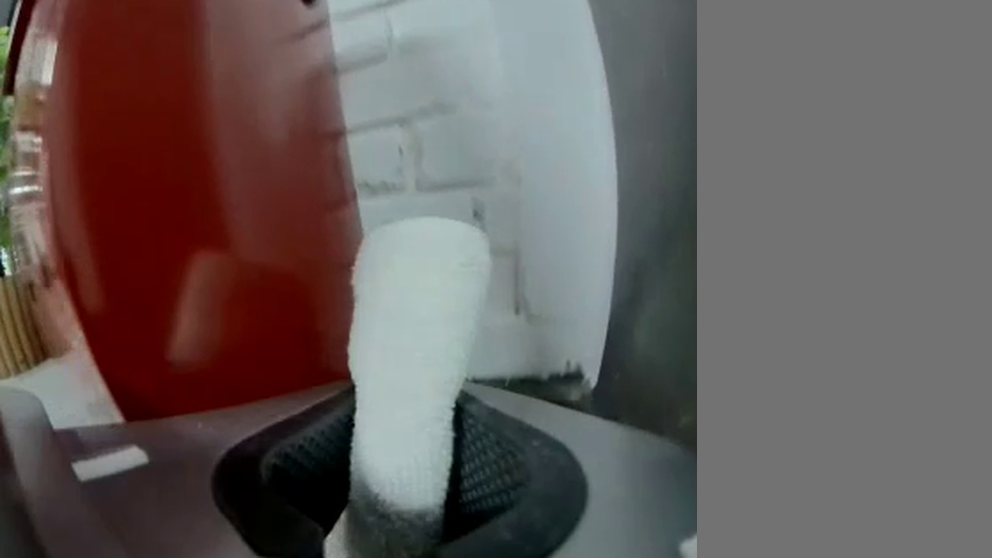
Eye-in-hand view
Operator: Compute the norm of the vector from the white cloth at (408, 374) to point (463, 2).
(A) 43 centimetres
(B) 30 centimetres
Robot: (B)
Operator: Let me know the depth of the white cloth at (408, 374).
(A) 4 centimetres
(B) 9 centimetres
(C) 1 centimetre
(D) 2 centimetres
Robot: (B)
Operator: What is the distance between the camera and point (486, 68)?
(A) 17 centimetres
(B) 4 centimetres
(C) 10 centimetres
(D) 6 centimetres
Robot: (A)
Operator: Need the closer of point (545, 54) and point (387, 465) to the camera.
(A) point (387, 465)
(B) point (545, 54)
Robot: (A)
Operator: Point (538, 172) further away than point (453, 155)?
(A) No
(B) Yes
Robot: (A)
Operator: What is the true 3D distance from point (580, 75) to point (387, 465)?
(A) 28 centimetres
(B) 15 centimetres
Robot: (A)
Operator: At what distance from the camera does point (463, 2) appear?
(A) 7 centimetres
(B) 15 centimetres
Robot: (B)
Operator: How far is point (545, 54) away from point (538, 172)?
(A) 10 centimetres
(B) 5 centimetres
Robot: (A)
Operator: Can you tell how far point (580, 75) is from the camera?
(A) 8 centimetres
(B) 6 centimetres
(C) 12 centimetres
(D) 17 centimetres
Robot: (C)
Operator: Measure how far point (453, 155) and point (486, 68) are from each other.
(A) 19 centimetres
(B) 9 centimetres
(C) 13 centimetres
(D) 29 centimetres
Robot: (B)
